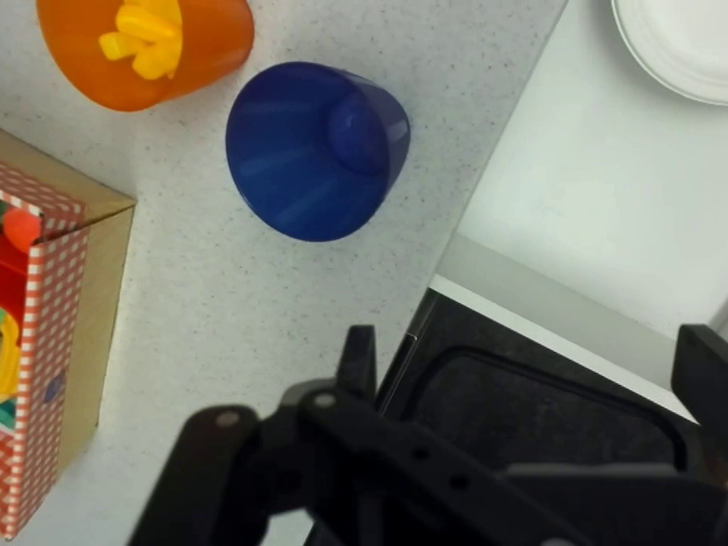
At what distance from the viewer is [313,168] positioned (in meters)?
0.30

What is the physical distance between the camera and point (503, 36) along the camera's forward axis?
268 mm

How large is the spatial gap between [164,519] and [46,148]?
1.241ft

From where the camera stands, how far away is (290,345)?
1.261ft

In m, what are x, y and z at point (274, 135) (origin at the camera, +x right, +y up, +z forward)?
(-0.044, 0.068, 0.280)

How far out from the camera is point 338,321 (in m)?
0.36

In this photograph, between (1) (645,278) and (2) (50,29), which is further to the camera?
(1) (645,278)

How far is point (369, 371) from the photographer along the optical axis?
0.14 metres

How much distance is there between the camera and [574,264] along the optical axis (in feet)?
1.47

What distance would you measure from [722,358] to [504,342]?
1.12 metres

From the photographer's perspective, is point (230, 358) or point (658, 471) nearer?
point (658, 471)

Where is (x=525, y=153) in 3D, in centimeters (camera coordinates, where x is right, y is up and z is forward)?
(12.8, 9.5, 43.2)

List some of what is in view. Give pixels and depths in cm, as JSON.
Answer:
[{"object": "orange cup", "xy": [218, 45], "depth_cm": 27.8}]

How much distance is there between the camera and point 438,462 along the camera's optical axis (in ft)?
0.29

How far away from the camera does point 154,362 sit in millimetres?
441

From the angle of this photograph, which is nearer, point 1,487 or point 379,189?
point 379,189

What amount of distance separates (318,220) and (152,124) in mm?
154
